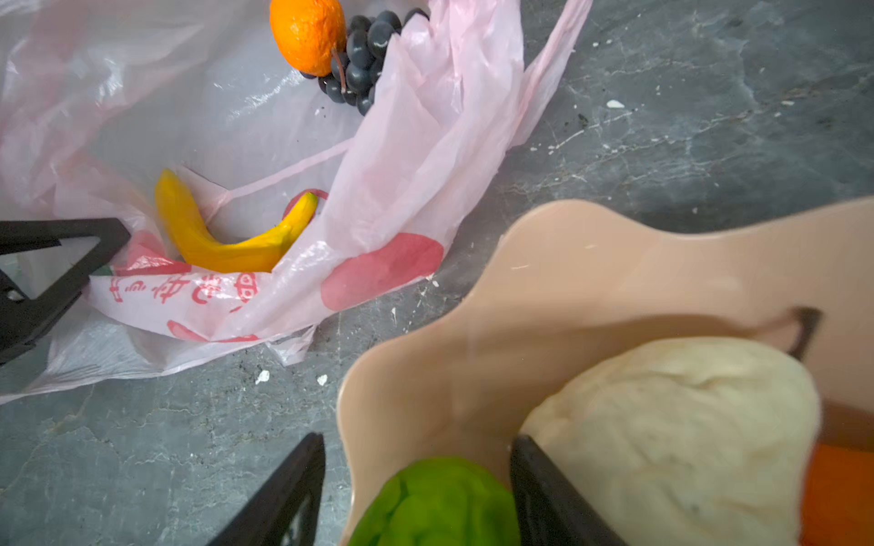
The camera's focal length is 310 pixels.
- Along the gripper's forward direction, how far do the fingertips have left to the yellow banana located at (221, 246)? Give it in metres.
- 0.165 meters or so.
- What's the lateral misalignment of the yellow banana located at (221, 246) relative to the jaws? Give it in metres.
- I'd say 0.152 meters to the left.
